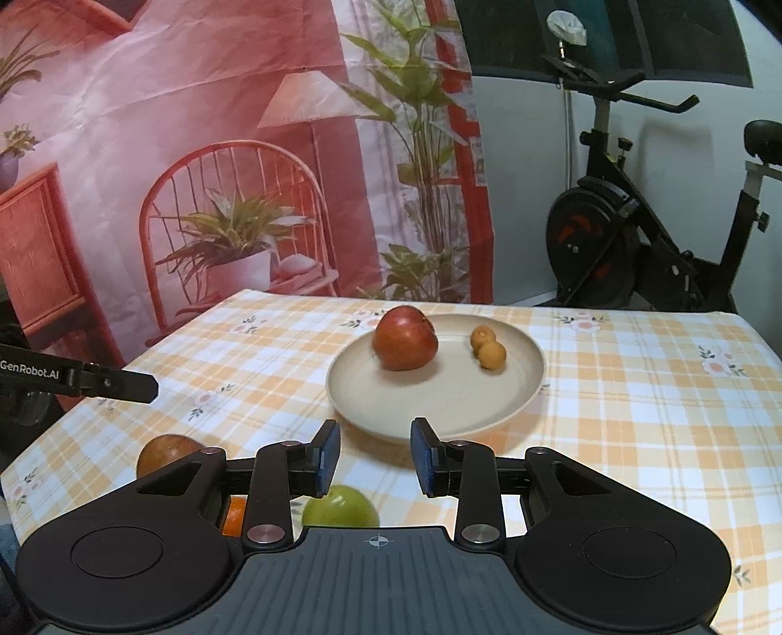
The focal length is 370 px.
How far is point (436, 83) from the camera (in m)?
0.77
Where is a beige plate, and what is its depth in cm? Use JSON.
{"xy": [463, 400], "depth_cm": 30.6}
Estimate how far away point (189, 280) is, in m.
0.69
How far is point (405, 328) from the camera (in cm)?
33.1
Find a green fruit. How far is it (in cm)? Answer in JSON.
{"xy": [343, 508], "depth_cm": 18.3}
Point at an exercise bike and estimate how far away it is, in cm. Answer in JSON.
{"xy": [598, 256], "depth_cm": 109.4}
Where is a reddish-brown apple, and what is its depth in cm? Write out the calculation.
Position in the image: (405, 342)
Edges: (375, 353), (432, 325)
Size in the image = √((432 − 375)² + (353 − 325)²) = 64 px
Real size ≈ 6.0 cm
Distance = focal length × real size / size in the image = 370 × 6.0 / 64 = 34.7 cm
